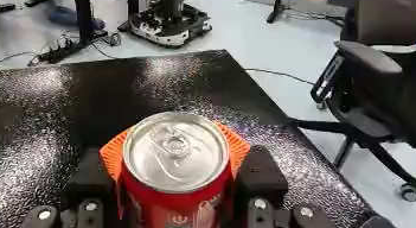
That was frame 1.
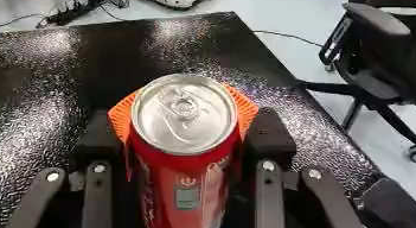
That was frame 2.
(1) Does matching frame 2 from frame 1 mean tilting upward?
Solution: No
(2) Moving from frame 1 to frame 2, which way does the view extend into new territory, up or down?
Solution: Down
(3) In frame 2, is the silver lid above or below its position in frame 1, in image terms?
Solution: Above
